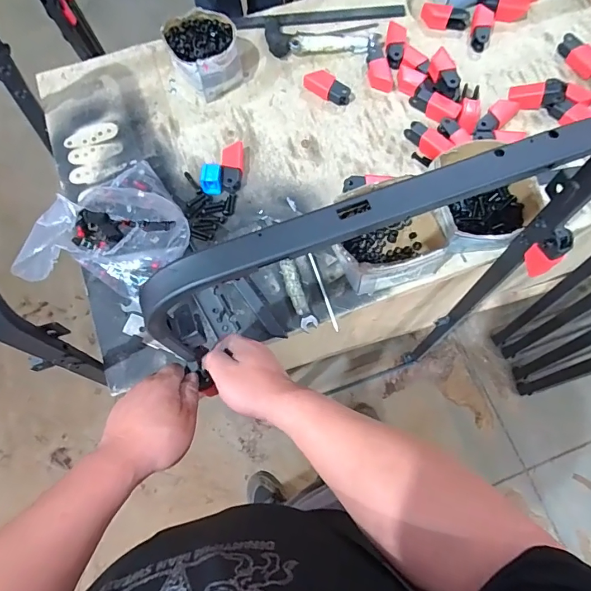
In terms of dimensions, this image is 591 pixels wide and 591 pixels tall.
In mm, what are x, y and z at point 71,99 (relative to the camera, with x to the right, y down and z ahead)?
(-413, -361, 775)

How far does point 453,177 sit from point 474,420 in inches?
47.84

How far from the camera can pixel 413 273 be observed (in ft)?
2.070

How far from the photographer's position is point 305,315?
2.107ft

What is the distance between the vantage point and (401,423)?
1371 mm

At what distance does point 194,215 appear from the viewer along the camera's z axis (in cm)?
70.0

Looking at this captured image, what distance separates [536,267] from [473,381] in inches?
36.13

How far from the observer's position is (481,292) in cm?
78.4

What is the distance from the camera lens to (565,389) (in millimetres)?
1374

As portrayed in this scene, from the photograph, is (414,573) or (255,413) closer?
(414,573)

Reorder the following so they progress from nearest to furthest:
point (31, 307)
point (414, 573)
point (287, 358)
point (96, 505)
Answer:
point (414, 573) → point (96, 505) → point (287, 358) → point (31, 307)

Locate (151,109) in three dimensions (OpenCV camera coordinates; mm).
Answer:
(-265, -341, 771)

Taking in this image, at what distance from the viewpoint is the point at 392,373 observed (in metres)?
1.409

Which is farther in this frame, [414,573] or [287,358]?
[287,358]

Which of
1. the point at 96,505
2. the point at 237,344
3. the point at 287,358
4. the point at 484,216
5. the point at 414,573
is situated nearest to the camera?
the point at 414,573

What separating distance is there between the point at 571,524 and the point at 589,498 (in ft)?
0.350

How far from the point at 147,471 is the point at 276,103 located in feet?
2.154

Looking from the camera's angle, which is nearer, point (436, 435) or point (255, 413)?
point (255, 413)

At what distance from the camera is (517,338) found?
4.293ft

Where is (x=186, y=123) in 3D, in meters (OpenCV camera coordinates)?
(-0.198, -0.312, 0.763)

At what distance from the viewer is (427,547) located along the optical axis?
30.4 cm

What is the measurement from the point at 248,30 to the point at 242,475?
3.867 feet

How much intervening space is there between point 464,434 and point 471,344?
0.303 m
